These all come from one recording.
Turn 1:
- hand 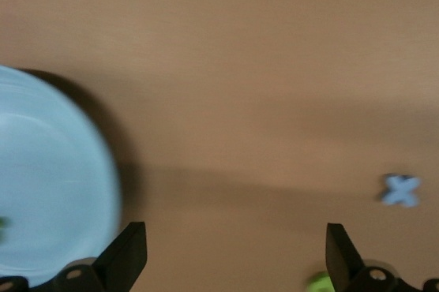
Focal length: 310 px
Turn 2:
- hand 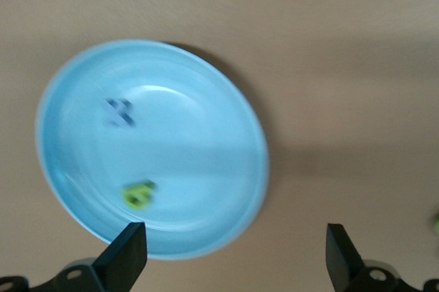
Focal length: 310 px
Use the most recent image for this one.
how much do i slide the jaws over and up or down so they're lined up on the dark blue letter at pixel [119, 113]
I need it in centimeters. 10.8 centimetres left, 6.3 centimetres up
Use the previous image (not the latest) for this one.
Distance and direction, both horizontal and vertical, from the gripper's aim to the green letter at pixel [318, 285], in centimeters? 6.3 centimetres right, 8.0 centimetres down
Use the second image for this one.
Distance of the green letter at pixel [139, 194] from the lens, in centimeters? 28.8 centimetres
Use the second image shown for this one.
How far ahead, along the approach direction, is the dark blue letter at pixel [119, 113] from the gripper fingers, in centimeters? 10.7 centimetres
